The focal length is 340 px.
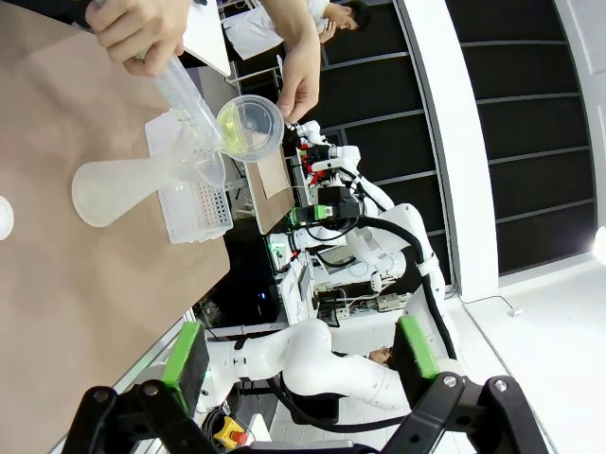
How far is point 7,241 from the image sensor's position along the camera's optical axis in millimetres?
298

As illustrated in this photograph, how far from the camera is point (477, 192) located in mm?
4341

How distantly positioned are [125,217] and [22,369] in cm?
33.7

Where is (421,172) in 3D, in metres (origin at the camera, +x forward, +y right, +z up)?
(4.734, 1.749, 0.884)

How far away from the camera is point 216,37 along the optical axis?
1.235m

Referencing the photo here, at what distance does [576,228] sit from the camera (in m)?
4.226

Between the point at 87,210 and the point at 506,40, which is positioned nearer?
the point at 87,210

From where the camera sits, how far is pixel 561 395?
222.0 cm

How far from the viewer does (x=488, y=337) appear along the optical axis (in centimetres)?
345.9

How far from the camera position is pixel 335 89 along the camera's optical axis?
15.345 feet

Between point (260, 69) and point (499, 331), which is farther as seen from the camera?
point (260, 69)

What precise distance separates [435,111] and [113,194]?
183.27 inches

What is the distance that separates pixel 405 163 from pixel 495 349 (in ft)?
9.328

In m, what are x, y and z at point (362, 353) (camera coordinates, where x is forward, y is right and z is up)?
(3.939, 0.733, -1.456)

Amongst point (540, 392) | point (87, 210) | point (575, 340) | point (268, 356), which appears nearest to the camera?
point (87, 210)

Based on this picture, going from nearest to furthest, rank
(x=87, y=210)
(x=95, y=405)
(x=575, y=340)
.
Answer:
(x=95, y=405) < (x=87, y=210) < (x=575, y=340)

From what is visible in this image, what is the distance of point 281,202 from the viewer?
2.405 metres

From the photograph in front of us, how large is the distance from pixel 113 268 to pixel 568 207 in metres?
5.816

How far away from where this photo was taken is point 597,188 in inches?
158.15

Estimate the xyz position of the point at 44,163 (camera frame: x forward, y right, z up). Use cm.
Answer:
(37.6, -35.8, 9.8)

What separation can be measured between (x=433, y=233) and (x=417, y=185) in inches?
29.42

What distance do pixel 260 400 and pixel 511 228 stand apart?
13.481ft

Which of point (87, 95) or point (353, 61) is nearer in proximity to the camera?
point (87, 95)
